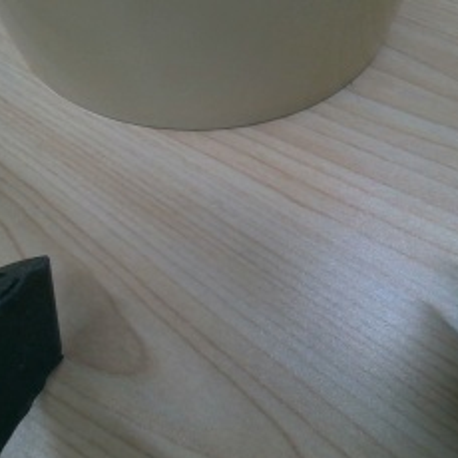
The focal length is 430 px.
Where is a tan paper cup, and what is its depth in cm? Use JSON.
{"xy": [168, 64], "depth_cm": 10.4}
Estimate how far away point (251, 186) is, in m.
0.117
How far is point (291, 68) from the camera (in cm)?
11.2
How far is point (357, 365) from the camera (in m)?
0.095
